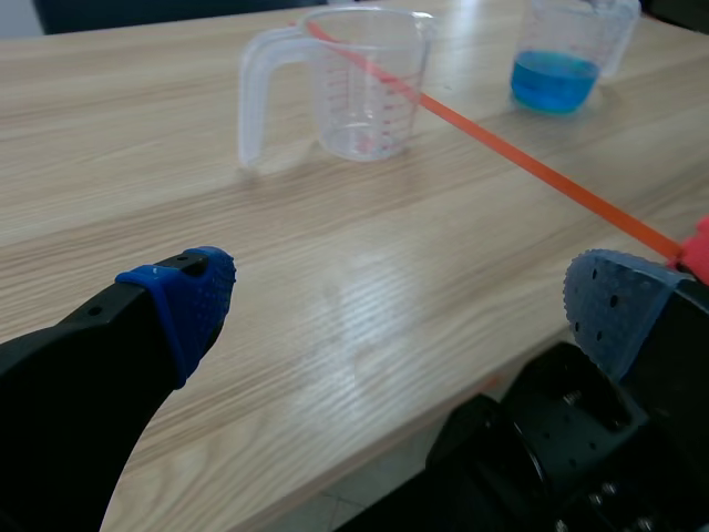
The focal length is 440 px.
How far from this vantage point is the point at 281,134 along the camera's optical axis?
1.162 feet

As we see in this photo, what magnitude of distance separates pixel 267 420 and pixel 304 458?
2.2cm

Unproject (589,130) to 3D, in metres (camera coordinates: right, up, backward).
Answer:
(0.210, 0.131, -0.393)

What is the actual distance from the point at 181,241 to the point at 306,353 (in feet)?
0.363

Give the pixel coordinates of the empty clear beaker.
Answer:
[355,83]

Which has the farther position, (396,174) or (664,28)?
(664,28)

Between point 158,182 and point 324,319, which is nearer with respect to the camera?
point 324,319

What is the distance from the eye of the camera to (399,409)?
0.186m

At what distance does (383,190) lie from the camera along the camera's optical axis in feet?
0.998

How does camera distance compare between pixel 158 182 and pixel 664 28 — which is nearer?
pixel 158 182

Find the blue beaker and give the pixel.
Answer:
(561, 62)

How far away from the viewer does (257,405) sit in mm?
184

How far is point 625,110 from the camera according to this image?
0.430 meters

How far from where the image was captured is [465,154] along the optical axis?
34.7 cm

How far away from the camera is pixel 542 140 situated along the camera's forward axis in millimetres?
373

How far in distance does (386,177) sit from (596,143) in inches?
7.83

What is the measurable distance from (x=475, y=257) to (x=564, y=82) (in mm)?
243

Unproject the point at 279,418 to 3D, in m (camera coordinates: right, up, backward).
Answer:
(-0.032, -0.060, -0.180)

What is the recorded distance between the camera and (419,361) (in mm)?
203
